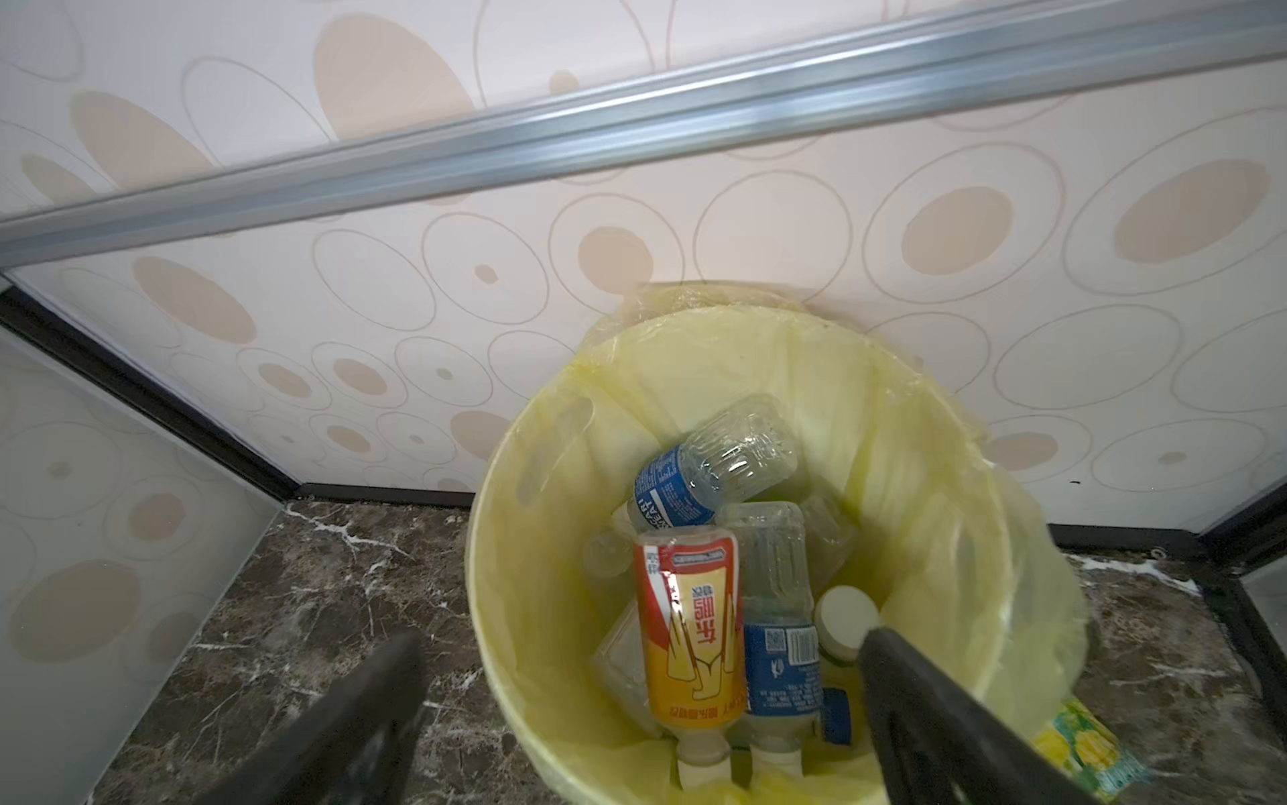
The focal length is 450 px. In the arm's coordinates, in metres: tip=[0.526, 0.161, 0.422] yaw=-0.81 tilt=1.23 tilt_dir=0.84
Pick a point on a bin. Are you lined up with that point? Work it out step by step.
Bin: at (488, 579)
Spot straight below the gripper: (722, 773)
Error right in the picture ≈ -0.104 m
Error up in the picture ≈ 0.068 m
Picture right, in the arm's axes = (cos(yaw), sin(yaw)) = (cos(-0.81), sin(-0.81)) = (0.689, -0.724)
Picture up, in the arm's axes = (-sin(yaw), cos(yaw)) = (0.724, 0.689)
Move = error right · picture right + error up · picture up = -0.104 · (0.689, -0.724) + 0.068 · (0.724, 0.689) = (-0.022, 0.122) m
Target = tip + move = (0.526, 0.161) + (-0.022, 0.122) = (0.504, 0.283) m
Distance to move = √((-0.022)² + 0.122²) = 0.124 m
Lined up (within 0.02 m)? 0.124 ≥ 0.02, so no
